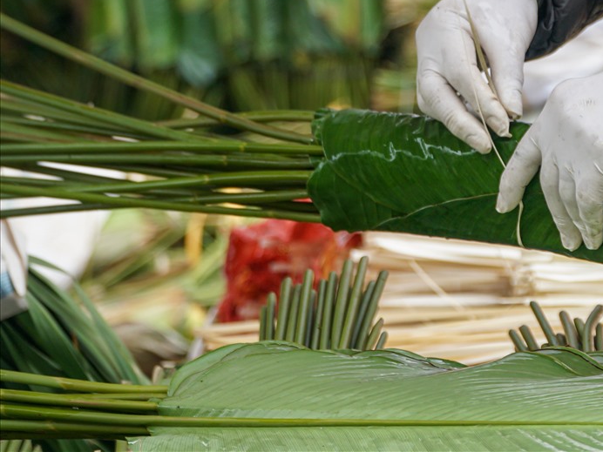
How do the white latex glove at column 457, row 50 and the red plastic bag at column 276, row 261 compare, which is closer to the camera? Use a full sentence.

Comparing the white latex glove at column 457, row 50 and the red plastic bag at column 276, row 261, the smaller distance from the camera belongs to the white latex glove.

What is the depth value of the thin twine at column 478, row 56 in centimetres? Use a full sentence.

The thin twine at column 478, row 56 sits 100.9 cm from the camera.

Does the camera see pixel column 5, row 246 at a greater distance than pixel column 497, row 292?

no

How far does the camera sit from pixel column 335, row 158 in centimetres? Use a full sentence.

From where the picture was taken, pixel column 335, row 158 is about 106.4 cm away.

